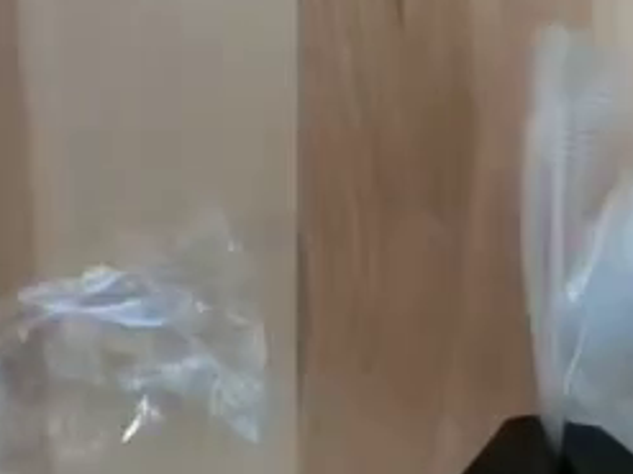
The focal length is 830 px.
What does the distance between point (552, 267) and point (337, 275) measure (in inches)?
1.18

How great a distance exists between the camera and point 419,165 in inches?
4.48

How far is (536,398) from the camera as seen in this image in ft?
0.388

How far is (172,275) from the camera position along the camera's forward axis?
0.120 m

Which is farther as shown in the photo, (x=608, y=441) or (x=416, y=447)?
(x=416, y=447)

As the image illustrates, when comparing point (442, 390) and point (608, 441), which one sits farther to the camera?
point (442, 390)

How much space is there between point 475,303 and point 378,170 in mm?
23

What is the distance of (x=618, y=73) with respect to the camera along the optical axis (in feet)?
0.356

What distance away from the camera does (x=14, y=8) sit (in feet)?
0.380

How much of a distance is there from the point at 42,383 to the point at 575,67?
3.39 inches

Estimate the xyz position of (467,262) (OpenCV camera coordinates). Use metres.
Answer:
(0.021, 0.004, 0.116)

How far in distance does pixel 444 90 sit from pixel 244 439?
0.058 meters

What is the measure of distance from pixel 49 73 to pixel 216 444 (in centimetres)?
5.5

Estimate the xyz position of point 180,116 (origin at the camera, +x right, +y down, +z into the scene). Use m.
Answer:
(-0.017, -0.016, 0.116)

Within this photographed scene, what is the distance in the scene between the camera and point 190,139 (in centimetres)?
11.6

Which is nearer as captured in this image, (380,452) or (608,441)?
(608,441)

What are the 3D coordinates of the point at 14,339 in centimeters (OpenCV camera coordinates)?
(-4.1, 1.5, 12.4)

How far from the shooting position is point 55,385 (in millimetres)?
125

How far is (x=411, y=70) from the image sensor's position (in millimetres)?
112

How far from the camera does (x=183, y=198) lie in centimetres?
11.8

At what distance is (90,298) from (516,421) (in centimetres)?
6.1
